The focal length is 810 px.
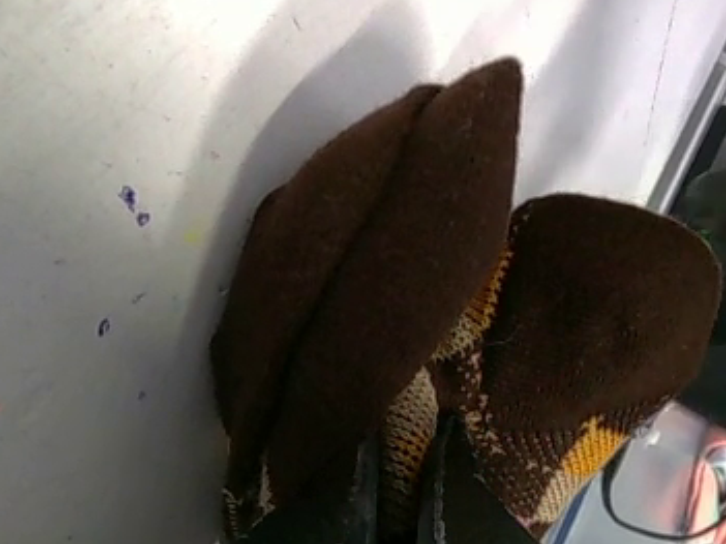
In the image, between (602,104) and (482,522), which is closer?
(482,522)

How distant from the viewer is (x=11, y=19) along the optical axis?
0.090 m

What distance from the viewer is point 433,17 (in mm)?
158

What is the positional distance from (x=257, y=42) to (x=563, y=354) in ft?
0.238

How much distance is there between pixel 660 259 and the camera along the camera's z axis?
0.460ft

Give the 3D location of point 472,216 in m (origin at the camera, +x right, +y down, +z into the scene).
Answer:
(0.016, -0.008, 0.115)

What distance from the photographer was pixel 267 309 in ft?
0.391

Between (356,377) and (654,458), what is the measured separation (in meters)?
0.449

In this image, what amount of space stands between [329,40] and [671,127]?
0.253m

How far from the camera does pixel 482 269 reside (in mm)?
118

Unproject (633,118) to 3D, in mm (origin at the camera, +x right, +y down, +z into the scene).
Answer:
(99, -56, 291)

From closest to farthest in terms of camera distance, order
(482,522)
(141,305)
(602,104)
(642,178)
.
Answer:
(482,522), (141,305), (602,104), (642,178)

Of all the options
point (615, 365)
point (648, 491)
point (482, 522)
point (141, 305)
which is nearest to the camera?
point (482, 522)

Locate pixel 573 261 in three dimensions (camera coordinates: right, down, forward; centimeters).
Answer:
(3.8, -0.2, 14.2)

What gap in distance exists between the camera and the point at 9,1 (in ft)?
0.292

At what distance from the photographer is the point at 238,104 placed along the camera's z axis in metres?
0.120

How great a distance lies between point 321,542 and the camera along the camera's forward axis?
0.085 metres

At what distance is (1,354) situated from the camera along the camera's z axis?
0.317 feet

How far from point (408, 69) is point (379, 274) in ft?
0.186

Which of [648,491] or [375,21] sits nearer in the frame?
[375,21]

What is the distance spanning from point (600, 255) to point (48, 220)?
0.294ft

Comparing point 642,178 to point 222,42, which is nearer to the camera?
point 222,42

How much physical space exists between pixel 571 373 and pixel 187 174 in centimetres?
7.4
